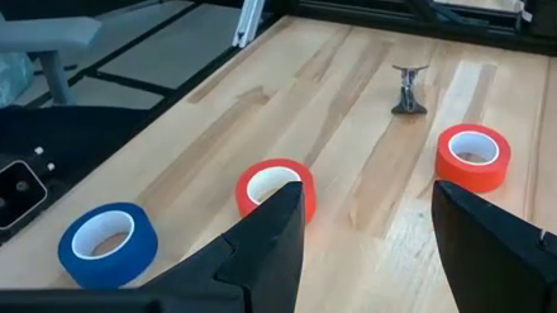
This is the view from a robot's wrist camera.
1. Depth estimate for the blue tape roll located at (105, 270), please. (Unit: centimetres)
27.5 cm.
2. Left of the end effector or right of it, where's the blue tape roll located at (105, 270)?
Left!
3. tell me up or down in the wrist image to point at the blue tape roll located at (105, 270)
Down, as the camera sees it.
